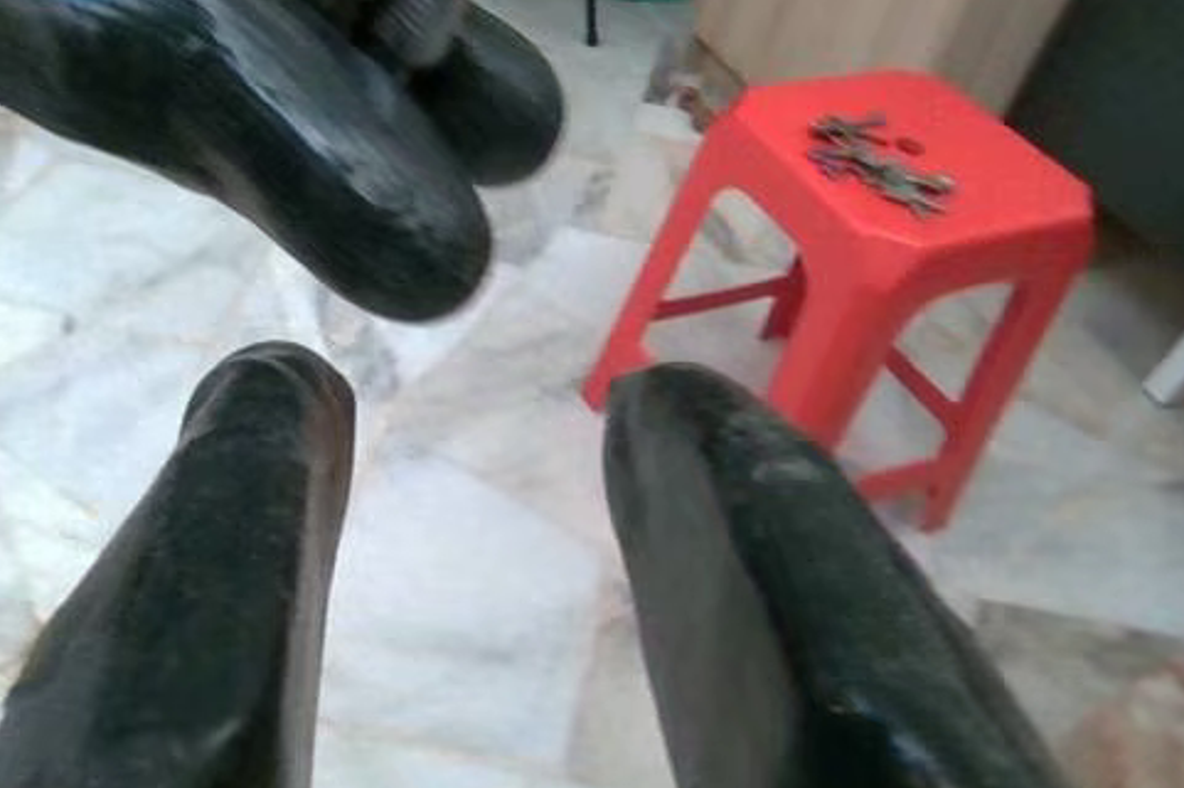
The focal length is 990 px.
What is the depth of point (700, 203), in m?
1.01
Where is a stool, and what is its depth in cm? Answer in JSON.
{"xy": [1012, 227], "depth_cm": 84.6}
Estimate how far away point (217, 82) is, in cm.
10.6
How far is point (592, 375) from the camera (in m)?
1.23
